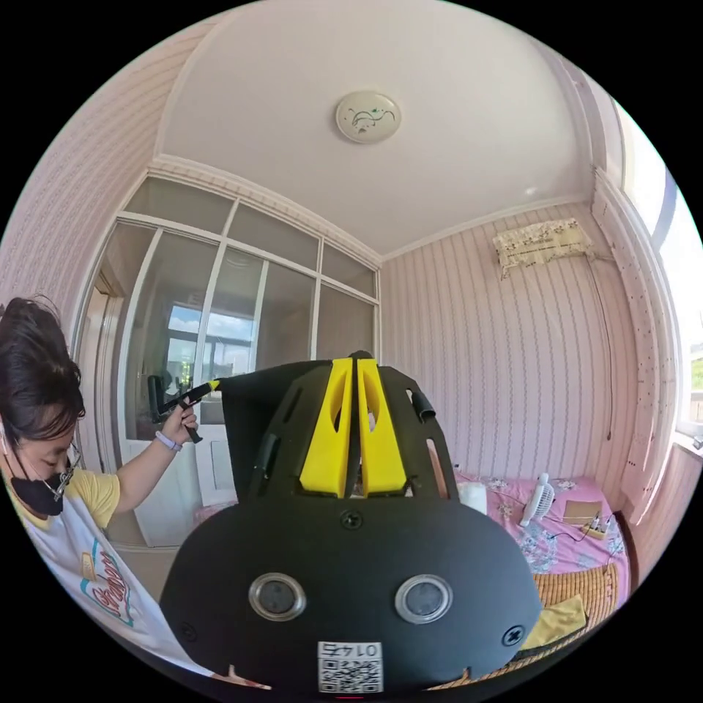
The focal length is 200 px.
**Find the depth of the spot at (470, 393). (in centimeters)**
Approximately 149.2 centimeters.

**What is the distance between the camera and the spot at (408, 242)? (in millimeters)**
Approximately 1894 millimeters.

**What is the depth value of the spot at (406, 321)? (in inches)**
Approximately 77.1 inches.

